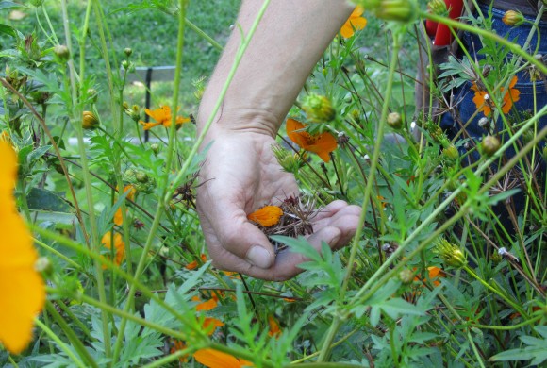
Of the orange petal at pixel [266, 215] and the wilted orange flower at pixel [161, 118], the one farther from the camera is the wilted orange flower.
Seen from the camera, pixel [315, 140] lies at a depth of 81.7cm.
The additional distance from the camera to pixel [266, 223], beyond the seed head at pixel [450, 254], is 10.6cm.
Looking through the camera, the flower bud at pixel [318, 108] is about 60.9cm away.
